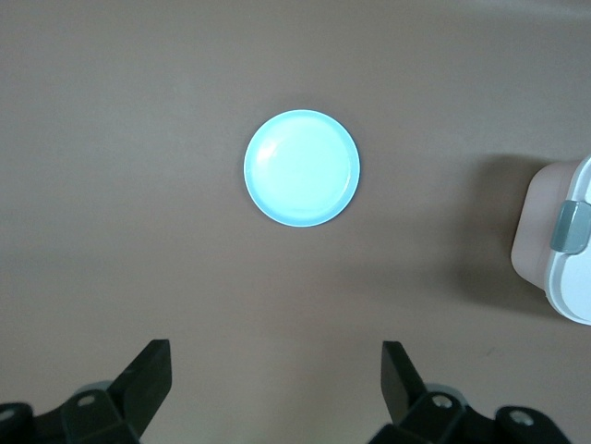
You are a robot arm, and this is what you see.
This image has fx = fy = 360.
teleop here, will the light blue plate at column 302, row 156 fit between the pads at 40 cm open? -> yes
